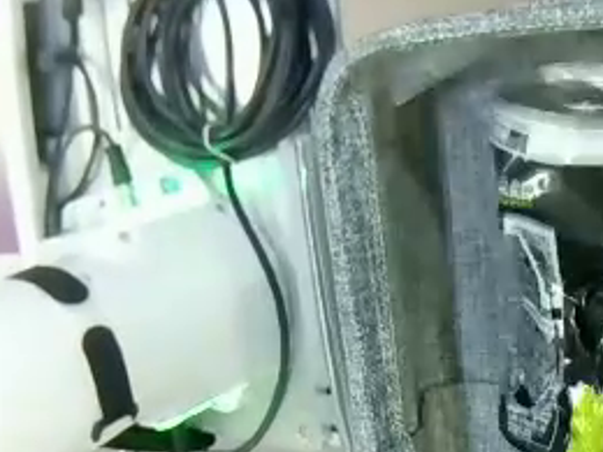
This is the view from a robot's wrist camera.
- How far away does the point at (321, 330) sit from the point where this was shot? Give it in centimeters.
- 57.9 cm
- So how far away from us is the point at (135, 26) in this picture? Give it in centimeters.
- 58.1 cm
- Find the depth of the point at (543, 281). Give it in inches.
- 10.0 in
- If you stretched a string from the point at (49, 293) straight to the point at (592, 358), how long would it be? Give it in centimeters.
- 32.7 cm
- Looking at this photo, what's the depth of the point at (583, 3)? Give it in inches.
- 8.0 in
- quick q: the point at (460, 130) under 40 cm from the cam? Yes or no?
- yes
